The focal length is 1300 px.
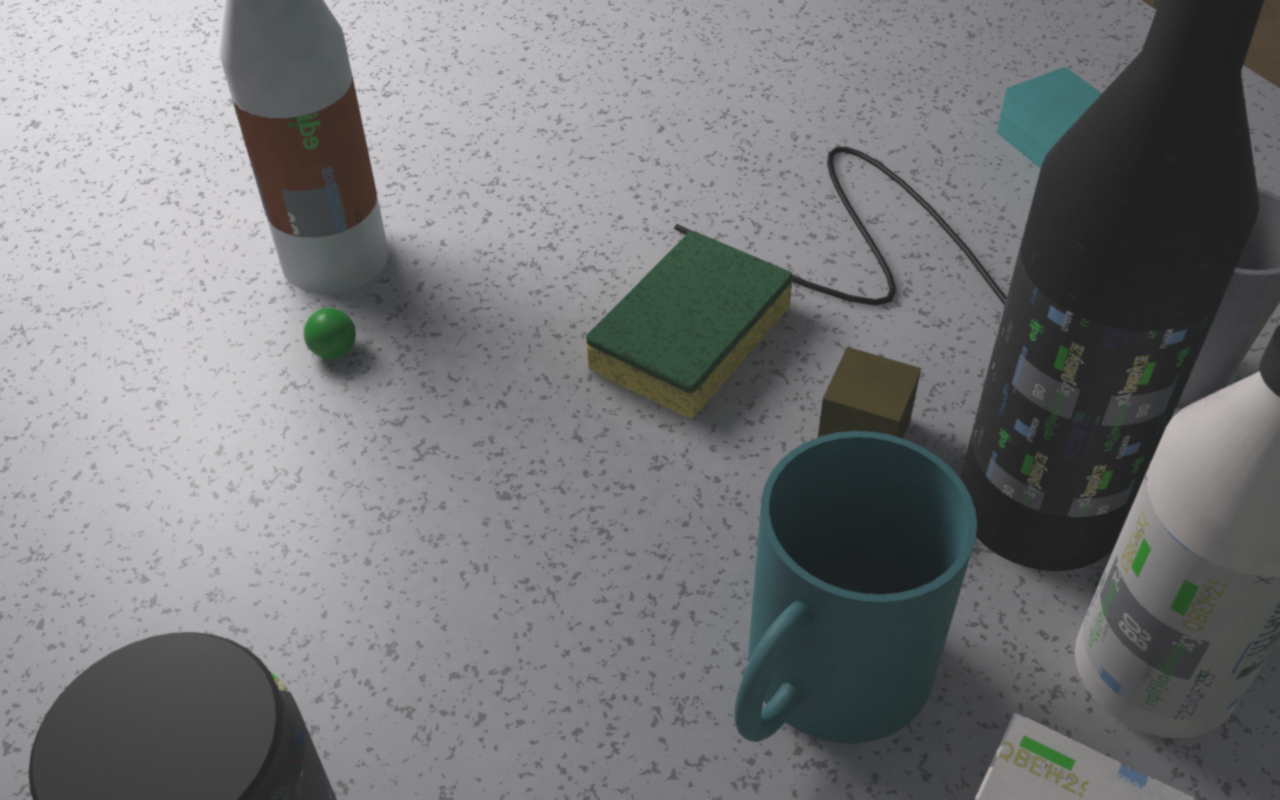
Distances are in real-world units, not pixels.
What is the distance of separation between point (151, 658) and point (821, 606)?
0.761 ft

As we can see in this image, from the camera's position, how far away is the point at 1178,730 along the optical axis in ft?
1.71

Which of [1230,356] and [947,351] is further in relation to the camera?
[947,351]

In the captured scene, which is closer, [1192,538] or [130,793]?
[130,793]

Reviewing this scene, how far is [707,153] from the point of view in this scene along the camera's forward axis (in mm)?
792

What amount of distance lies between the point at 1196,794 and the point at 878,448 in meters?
0.18

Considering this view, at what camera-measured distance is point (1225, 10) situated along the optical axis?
40.1cm

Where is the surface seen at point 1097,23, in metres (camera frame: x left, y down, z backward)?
(-0.310, -0.255, -0.882)

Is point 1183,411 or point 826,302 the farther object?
point 826,302

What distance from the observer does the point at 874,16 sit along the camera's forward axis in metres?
0.89

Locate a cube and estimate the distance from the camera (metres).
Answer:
[869,395], 0.605 metres

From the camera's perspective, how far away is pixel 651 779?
0.52 metres

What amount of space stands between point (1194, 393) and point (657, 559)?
0.28 m

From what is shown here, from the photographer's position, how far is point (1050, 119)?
0.76 metres

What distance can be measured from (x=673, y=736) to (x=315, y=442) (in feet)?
0.77

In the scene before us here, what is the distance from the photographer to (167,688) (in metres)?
0.44

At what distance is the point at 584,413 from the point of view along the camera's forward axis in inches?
25.58

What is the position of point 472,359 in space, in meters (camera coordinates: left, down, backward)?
(0.087, -0.021, -0.676)
